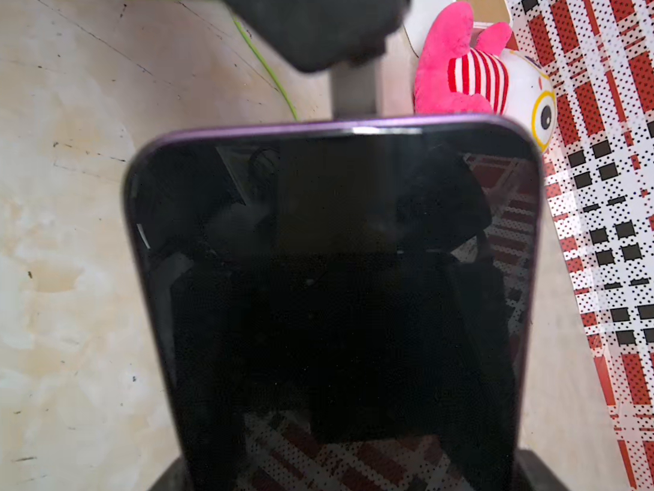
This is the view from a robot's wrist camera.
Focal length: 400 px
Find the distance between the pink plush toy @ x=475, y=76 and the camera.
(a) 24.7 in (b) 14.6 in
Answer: (b)
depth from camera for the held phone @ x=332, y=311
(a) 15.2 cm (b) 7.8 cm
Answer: (b)
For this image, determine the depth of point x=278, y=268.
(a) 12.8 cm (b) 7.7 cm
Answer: (b)
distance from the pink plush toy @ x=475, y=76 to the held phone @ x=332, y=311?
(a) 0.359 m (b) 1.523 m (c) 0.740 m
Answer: (a)
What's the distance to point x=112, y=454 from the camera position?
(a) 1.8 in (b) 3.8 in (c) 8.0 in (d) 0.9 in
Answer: (c)
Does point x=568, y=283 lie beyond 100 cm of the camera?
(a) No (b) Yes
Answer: (a)
